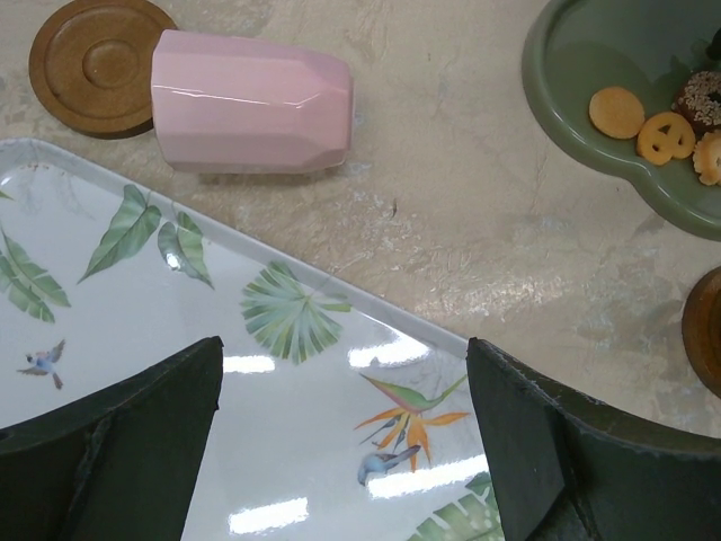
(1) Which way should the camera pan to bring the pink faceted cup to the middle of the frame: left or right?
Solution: left
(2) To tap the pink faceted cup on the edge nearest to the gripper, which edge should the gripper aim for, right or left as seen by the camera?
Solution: right
